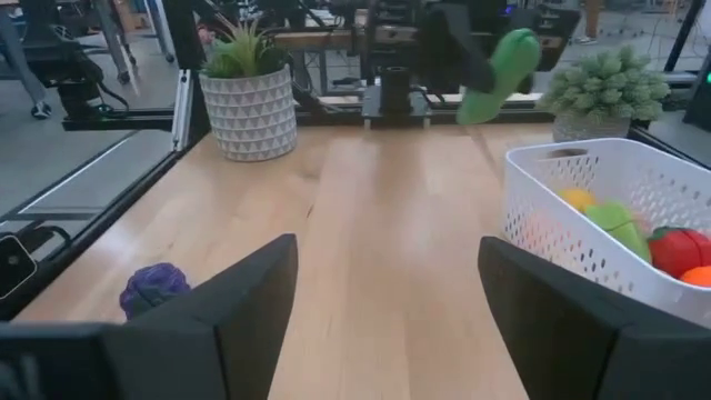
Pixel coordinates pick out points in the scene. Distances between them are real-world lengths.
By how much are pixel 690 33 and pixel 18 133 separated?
20.287 feet

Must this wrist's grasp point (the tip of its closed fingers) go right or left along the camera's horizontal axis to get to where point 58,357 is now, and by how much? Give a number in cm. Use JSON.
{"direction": "left", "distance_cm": 3.8}

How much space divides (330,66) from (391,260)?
2.998 m

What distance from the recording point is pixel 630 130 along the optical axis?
563 mm

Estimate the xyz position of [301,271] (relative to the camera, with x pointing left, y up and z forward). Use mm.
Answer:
(50, -70, 341)

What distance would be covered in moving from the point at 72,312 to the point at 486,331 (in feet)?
1.124

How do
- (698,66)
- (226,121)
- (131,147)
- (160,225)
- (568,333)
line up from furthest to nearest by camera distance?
(698,66), (131,147), (226,121), (160,225), (568,333)

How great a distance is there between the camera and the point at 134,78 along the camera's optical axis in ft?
12.297

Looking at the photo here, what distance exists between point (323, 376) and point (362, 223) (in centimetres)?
18.3

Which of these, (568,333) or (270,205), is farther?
(270,205)

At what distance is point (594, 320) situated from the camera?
0.210 ft

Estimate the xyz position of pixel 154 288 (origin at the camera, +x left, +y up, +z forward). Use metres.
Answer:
(0.148, -0.067, 0.265)

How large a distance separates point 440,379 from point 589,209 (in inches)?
8.21

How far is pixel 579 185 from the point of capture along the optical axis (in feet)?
1.224

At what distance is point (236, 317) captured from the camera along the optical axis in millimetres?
61

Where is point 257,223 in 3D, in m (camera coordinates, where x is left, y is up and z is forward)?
(0.110, -0.030, 0.409)

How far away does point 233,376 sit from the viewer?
0.199ft

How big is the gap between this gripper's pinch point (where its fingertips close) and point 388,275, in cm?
23.1

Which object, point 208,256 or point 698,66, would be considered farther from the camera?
point 698,66

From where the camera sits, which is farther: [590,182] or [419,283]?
[590,182]

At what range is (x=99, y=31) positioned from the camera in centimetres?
410.7

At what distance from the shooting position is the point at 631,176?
363 millimetres

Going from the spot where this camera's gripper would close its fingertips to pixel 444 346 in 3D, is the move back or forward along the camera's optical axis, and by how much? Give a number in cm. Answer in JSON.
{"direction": "forward", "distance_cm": 15.8}

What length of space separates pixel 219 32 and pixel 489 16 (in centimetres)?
45.6

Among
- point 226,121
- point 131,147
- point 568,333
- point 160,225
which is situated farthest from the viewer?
point 131,147

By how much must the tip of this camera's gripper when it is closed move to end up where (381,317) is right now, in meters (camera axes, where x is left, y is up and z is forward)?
(-0.012, -0.079, 0.183)

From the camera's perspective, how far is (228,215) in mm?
426
